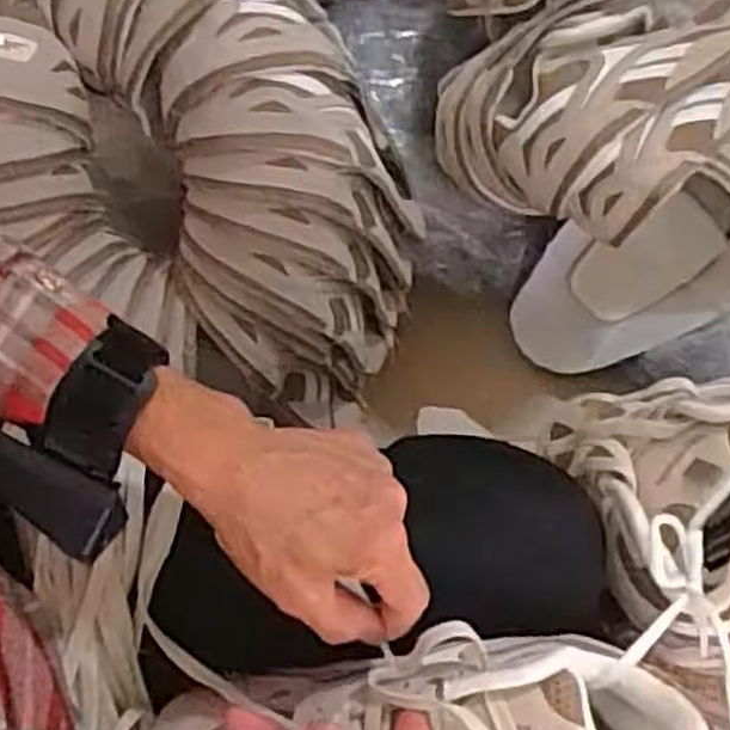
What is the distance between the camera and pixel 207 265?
0.736 meters

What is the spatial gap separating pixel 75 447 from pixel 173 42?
398 mm

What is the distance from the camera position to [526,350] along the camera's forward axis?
0.926 metres

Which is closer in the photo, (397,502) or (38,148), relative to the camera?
(397,502)

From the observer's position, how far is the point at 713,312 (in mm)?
873

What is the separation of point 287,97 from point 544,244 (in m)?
0.332

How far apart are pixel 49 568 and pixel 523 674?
0.741 feet

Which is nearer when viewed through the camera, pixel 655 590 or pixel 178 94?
pixel 655 590

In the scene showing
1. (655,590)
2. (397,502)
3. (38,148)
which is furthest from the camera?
(38,148)

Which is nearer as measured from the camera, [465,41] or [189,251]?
[189,251]

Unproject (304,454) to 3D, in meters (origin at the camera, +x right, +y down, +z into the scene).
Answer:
(-0.026, 0.038, 0.408)

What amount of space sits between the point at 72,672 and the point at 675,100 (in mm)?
562

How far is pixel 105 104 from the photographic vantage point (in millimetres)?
1032

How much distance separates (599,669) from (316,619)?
0.137m

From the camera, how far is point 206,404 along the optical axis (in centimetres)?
41.2

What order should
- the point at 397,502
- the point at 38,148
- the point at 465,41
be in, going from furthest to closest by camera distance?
the point at 465,41
the point at 38,148
the point at 397,502

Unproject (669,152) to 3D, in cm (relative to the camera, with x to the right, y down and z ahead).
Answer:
(22.3, -15.6, 69.4)

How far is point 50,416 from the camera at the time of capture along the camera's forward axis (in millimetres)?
398

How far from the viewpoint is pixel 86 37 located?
70.4 cm

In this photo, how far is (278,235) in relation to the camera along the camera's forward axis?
27.72 inches

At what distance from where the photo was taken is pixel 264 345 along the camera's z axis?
74.0 centimetres

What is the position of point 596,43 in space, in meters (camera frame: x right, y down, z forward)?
(0.182, -0.253, 0.742)

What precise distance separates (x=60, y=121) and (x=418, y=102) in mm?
340
